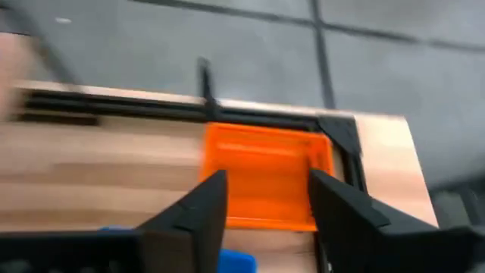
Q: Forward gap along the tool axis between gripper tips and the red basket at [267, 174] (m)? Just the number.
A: 0.193
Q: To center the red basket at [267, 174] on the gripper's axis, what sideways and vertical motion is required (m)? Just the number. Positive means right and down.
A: (0.014, 0.107)
